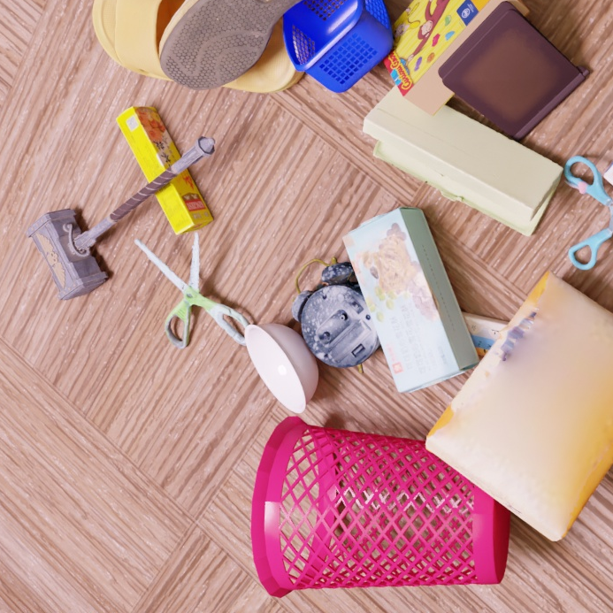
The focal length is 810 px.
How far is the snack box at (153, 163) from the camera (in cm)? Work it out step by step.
Opposite edges: (132, 106), (196, 230)
Actual span across the line of sight ≈ 15.6 cm
Span in the image = sqrt((196 - 132)^2 + (230 - 106)^2) = 140 px
Depth = focal length * actual span / span in the image = 810 * 15.6 / 140 = 90.3 cm
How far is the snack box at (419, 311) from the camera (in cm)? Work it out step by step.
Opposite edges: (377, 216), (442, 381)
Actual span across the line of sight ≈ 17.8 cm
Span in the image = sqrt((442 - 377)^2 + (381 - 216)^2) = 177 px
Depth = focal length * actual span / span in the image = 810 * 17.8 / 177 = 81.5 cm
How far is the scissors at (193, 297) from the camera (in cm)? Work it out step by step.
Opposite edges: (135, 240), (244, 345)
Actual span across the line of sight ≈ 17.2 cm
Span in the image = sqrt((244 - 135)^2 + (345 - 240)^2) = 151 px
Depth = focal length * actual span / span in the image = 810 * 17.2 / 151 = 92.3 cm
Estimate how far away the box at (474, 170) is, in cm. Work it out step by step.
Opposite edges: (370, 111), (548, 204)
Actual span across the line of sight ≈ 19.3 cm
Span in the image = sqrt((548 - 370)^2 + (204 - 111)^2) = 201 px
Depth = focal length * actual span / span in the image = 810 * 19.3 / 201 = 77.8 cm
